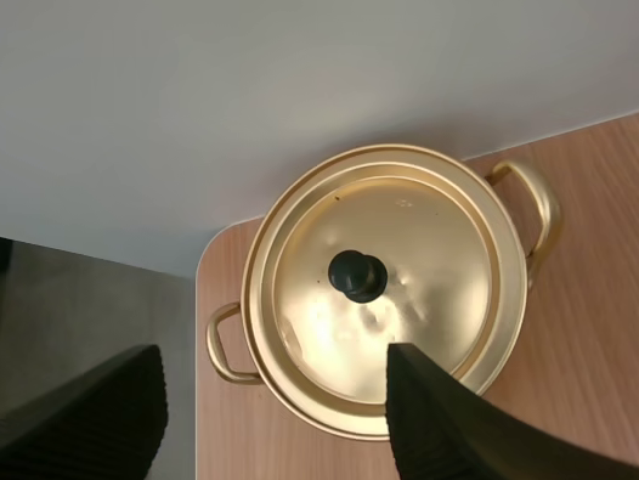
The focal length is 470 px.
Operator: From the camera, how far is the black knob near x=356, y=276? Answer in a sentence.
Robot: The black knob near x=356, y=276 appears at a camera distance of 0.248 m.
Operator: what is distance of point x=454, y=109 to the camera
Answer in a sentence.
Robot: In camera coordinates, point x=454, y=109 has a depth of 0.280 m.
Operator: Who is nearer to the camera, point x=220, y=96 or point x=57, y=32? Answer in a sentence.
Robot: From the camera's viewpoint, the closer of point x=220, y=96 and point x=57, y=32 is point x=57, y=32.
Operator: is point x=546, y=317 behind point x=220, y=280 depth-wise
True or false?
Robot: False
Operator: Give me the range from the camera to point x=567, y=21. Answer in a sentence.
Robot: Seen from the camera, point x=567, y=21 lies at a depth of 0.215 m.
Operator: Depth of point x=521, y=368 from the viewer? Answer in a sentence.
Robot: Point x=521, y=368 sits 0.289 m from the camera.
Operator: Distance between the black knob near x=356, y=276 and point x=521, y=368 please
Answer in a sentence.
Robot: The black knob near x=356, y=276 and point x=521, y=368 sit about 0.129 m from each other.
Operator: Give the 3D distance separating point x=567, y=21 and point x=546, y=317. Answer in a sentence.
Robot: The estimated distance from point x=546, y=317 to point x=567, y=21 is 0.169 m.
